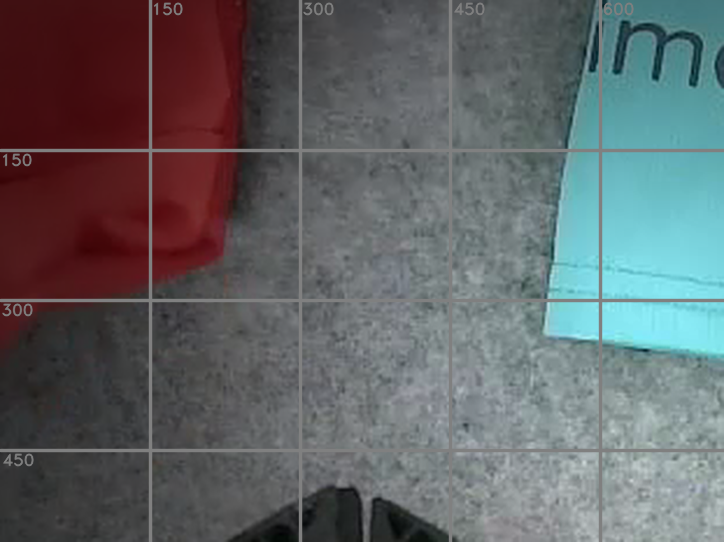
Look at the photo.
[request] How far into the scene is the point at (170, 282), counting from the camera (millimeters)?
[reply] 270 millimeters
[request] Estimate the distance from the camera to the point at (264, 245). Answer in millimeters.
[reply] 269 millimeters
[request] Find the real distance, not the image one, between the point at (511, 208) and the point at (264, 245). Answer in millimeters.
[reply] 63 millimeters
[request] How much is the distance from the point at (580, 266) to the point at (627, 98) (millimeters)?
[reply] 40 millimeters
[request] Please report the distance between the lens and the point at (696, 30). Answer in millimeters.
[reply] 243 millimeters
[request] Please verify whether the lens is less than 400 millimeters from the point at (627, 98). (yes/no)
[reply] Yes
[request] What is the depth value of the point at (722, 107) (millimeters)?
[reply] 242 millimeters
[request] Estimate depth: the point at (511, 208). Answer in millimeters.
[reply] 267 millimeters
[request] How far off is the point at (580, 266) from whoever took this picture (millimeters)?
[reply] 243 millimeters
